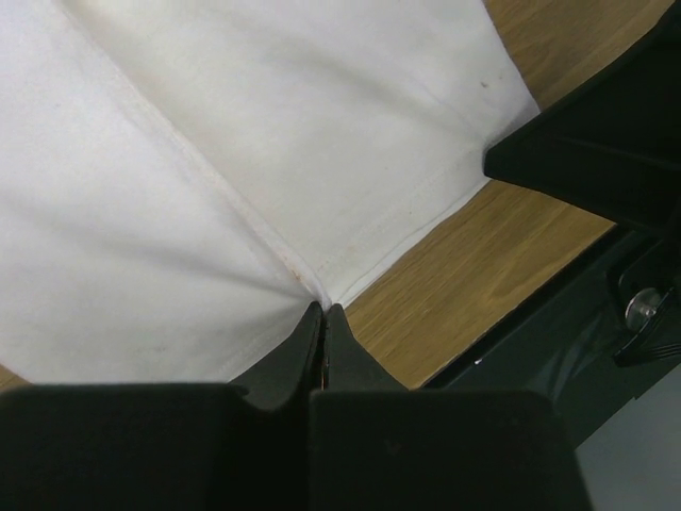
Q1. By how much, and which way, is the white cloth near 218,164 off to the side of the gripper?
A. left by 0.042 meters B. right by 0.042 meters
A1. A.

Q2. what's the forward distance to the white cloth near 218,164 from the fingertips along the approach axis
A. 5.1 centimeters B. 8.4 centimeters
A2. A.

